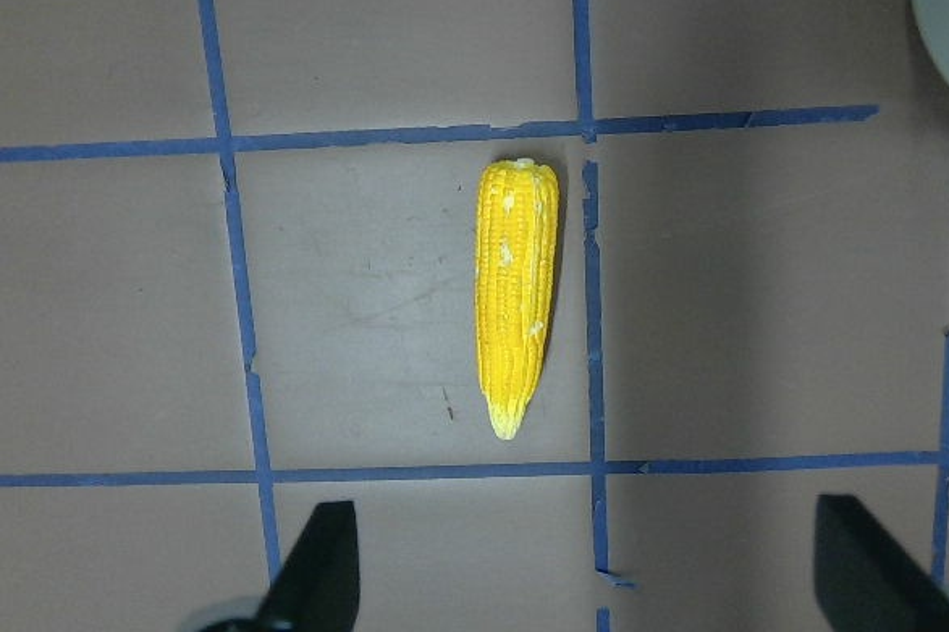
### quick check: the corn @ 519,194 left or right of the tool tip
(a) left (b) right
(a) left

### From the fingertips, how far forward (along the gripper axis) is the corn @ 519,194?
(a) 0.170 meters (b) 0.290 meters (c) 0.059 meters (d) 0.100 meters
(b) 0.290 meters

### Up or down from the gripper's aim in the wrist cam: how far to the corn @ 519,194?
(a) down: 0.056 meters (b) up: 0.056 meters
(b) up: 0.056 meters

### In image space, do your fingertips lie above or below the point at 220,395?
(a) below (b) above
(a) below

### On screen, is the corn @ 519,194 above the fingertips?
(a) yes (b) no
(a) yes

